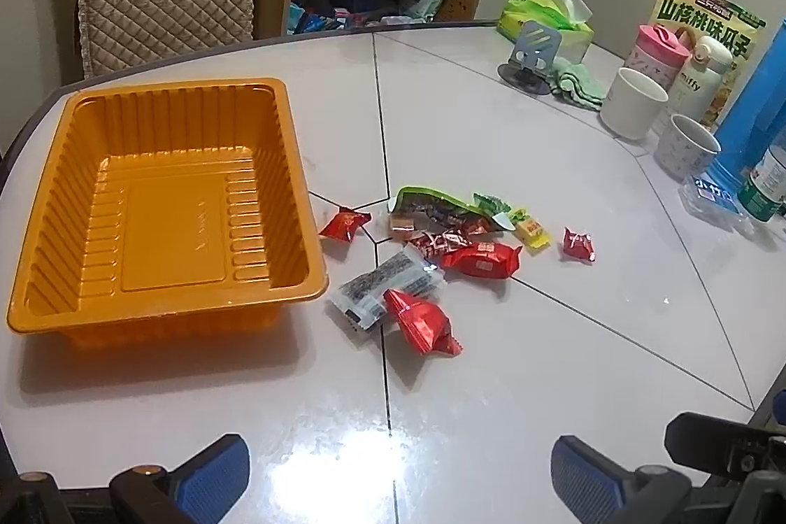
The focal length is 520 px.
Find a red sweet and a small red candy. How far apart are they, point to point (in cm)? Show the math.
Red sweet: at (493, 262), depth ≈ 43.2 cm
Small red candy: at (579, 245), depth ≈ 49.2 cm
Offset across the image ≈ 10.2 cm
Depth offset = 49.2 - 43.2 = 6.0 cm
Total distance = √(offset across the image² + depth offset²) = √(10.2² + 6.0²) = 11.8 cm
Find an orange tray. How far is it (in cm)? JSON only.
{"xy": [170, 220], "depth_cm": 41.6}
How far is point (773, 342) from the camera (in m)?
0.51
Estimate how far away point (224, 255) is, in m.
0.41
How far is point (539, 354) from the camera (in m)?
0.42
